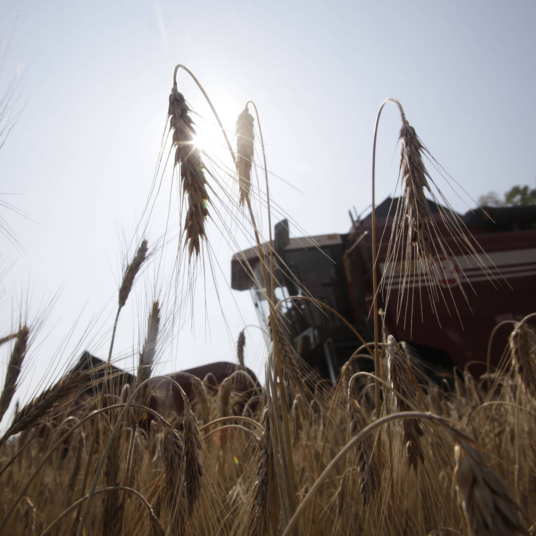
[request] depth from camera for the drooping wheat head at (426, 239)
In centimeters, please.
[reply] It's about 23.7 centimeters away.
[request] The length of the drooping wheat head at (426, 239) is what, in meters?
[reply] around 0.115 meters
